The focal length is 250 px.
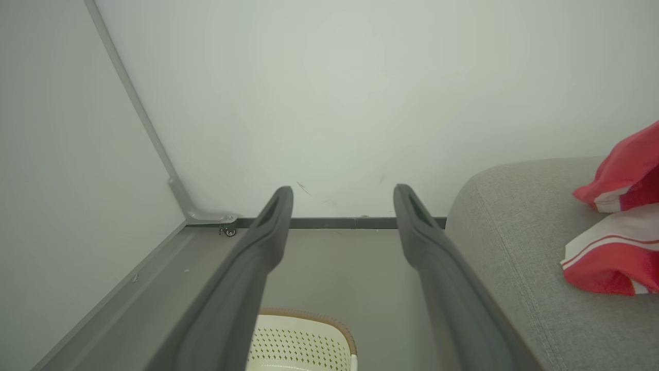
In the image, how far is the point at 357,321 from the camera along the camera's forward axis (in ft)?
2.06

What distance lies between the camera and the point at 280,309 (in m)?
0.50

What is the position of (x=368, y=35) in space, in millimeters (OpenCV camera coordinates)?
(85, -388, 575)

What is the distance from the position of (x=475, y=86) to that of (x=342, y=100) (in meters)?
0.32

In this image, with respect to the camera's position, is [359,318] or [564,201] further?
[359,318]

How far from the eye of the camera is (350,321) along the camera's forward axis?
2.069 feet

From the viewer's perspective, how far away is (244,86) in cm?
71.0

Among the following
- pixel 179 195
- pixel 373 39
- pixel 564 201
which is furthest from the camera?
pixel 179 195

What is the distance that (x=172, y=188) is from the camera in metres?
0.93

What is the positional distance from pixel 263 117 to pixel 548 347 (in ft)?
2.51

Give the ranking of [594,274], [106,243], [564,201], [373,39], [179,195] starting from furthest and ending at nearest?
[179,195], [106,243], [373,39], [564,201], [594,274]

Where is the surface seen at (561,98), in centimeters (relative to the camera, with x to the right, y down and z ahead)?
(51.7, -24.0, 54.9)

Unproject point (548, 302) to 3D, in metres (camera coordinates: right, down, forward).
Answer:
(0.203, 0.090, 0.229)

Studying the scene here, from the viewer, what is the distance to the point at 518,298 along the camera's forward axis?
0.830ft

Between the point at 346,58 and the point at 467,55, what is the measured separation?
0.27m

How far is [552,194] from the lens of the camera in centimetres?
32.1

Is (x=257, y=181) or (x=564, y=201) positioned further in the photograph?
(x=257, y=181)

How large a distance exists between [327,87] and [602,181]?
58.4 centimetres

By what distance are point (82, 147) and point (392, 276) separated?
0.93 m

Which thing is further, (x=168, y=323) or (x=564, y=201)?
(x=168, y=323)

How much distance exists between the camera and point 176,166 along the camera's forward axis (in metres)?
0.93

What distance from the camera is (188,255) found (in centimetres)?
94.6

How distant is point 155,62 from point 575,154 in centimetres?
117.0
